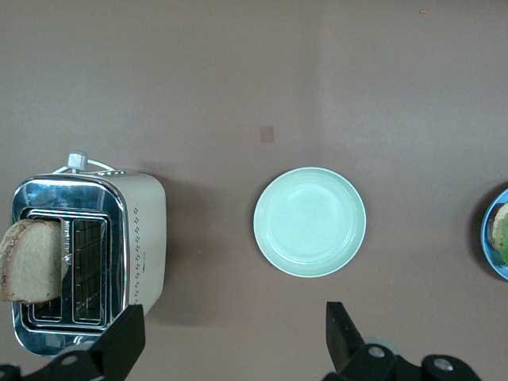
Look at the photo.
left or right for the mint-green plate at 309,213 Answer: right
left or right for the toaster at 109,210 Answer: left
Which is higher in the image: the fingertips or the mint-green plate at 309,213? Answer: the mint-green plate at 309,213
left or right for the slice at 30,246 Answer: left
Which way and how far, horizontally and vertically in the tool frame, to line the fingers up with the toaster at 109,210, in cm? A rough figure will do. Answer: 17 left, then 2 up
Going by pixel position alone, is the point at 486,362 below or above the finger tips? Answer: below
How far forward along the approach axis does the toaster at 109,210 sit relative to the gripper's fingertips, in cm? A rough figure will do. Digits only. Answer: 22
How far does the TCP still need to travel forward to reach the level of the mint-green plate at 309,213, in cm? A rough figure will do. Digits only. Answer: 39
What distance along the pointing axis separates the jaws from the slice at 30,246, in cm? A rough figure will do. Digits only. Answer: 20
